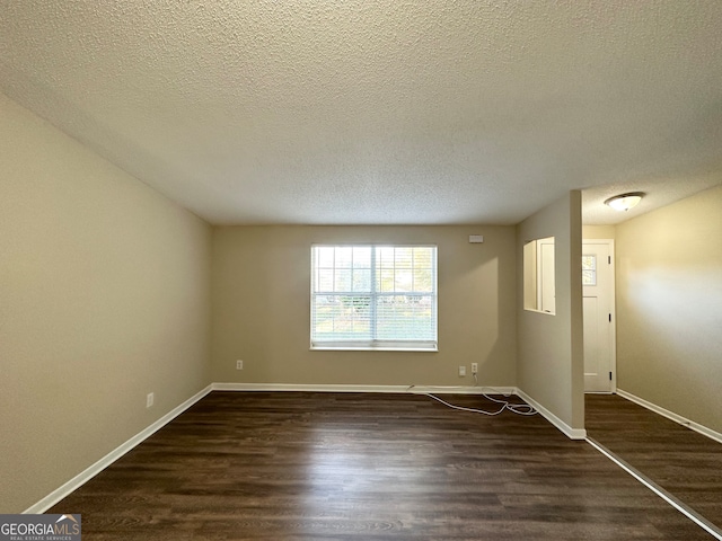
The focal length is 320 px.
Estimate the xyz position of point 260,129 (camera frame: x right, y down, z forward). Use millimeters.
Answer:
(-584, -819, 1847)

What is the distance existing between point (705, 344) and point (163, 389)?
526 centimetres

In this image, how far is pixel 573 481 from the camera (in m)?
2.27

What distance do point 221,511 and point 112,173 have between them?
2478 millimetres

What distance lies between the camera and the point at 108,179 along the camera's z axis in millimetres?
2379

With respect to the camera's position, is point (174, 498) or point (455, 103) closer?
point (455, 103)

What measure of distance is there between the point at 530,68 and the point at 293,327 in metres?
3.71

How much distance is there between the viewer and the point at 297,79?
1.43 m

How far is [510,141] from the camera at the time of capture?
198cm

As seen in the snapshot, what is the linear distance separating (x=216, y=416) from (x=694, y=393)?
4.86 m

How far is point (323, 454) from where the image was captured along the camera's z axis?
261 centimetres

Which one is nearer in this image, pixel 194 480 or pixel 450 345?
pixel 194 480

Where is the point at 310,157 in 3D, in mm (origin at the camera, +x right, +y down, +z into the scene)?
(-348, -785, 2211)

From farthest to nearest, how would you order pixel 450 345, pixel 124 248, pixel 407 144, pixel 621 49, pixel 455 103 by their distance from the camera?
pixel 450 345 → pixel 124 248 → pixel 407 144 → pixel 455 103 → pixel 621 49

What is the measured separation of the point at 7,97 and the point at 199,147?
0.87 m

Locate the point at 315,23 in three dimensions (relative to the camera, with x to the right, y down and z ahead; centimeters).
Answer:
(-16, -88, 114)

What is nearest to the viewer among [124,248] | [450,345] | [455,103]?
[455,103]

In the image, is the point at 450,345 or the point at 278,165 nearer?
the point at 278,165

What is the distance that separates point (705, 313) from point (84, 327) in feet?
17.3

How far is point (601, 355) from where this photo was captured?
422 centimetres

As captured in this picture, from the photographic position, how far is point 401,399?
12.8 ft

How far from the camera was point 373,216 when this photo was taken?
3857 mm

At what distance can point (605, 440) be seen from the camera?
9.53 ft
